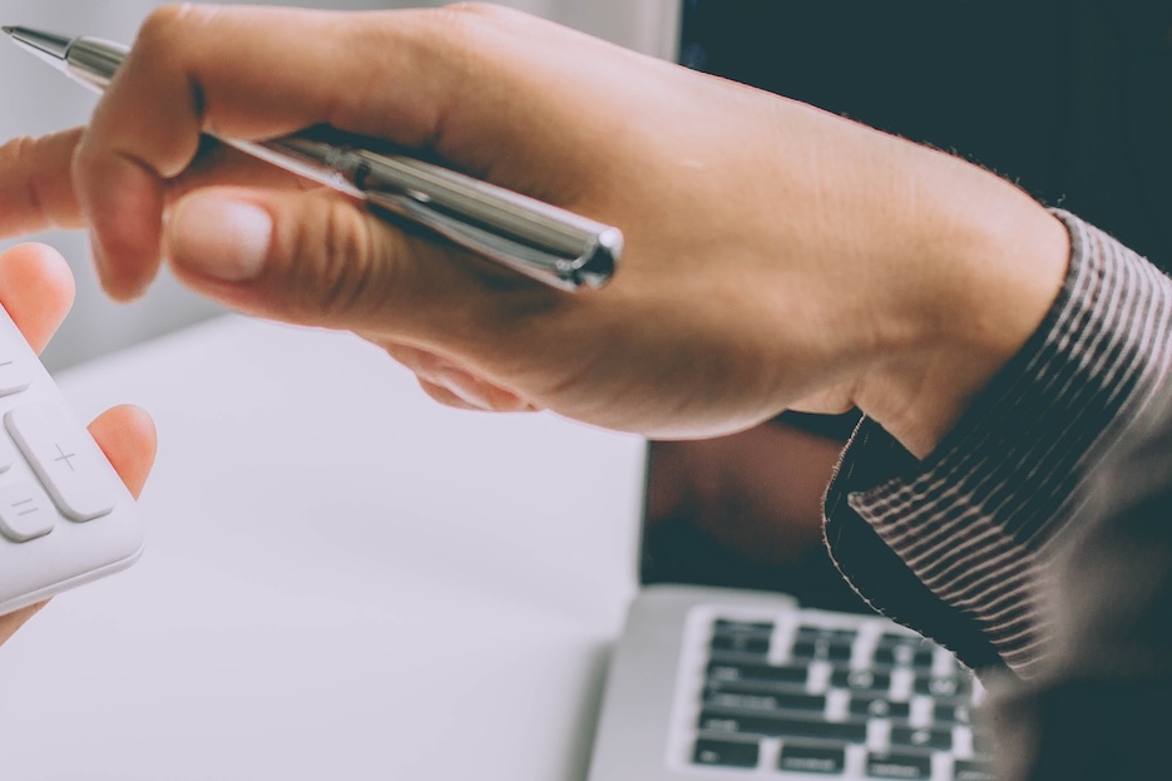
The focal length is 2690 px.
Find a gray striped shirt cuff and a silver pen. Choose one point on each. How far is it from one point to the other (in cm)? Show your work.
Gray striped shirt cuff: at (1014, 464), depth ≈ 50.4 cm
Silver pen: at (400, 187), depth ≈ 47.4 cm
Gap across the image ≈ 12.7 cm
Depth gap = 50.4 − 47.4 = 3.0 cm
Straight-line distance = √(gap across the image² + depth gap²) = √(12.7² + 3.0²) = 13.0 cm
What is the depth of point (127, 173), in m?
0.495
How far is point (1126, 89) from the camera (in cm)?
69.4
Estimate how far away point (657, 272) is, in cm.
49.0
